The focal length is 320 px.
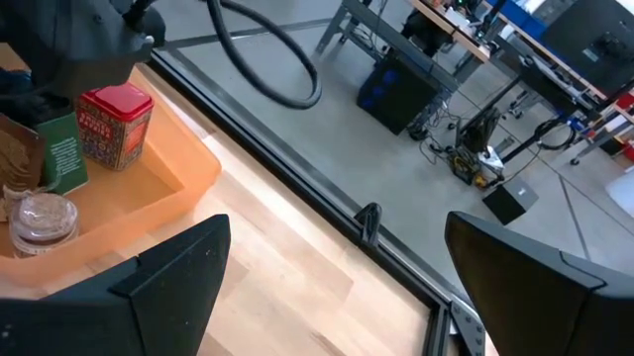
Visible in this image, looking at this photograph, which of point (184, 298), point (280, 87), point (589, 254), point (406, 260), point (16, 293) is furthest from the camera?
point (589, 254)

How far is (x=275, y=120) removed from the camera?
2.045 metres

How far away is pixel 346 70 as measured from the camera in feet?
10.159

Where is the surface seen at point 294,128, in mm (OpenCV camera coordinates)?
(-134, -305, 2090)

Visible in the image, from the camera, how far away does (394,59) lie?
8.012 ft

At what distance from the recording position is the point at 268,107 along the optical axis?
2.100 m

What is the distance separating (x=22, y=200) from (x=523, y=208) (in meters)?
2.995

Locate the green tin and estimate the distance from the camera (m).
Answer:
(60, 153), 0.251 m

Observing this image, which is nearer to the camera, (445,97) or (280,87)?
(280,87)

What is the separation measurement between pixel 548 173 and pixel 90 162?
485.6 cm

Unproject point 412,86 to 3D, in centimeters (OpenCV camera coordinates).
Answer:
(74.6, -68.4, 248.3)

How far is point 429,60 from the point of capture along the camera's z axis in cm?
246.4

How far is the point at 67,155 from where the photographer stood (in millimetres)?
257

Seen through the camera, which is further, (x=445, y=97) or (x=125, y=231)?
(x=445, y=97)

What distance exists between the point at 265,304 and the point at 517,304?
0.978 feet

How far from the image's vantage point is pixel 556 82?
2.758 meters

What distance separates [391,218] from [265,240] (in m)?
1.715

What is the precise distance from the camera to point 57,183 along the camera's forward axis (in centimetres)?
26.5
